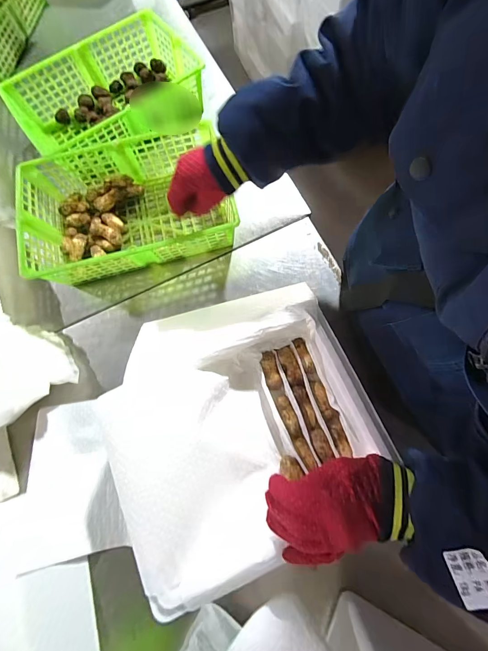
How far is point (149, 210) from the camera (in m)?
0.50
